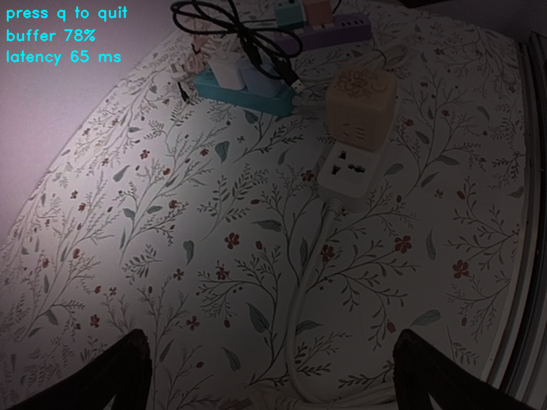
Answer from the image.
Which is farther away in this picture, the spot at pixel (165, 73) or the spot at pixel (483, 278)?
spot at pixel (165, 73)
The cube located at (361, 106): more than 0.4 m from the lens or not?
Nope.
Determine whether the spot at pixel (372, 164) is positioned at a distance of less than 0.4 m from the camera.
Yep.
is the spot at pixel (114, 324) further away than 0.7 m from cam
Nope.
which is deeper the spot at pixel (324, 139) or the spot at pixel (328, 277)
spot at pixel (324, 139)
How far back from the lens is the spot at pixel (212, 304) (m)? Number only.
0.267
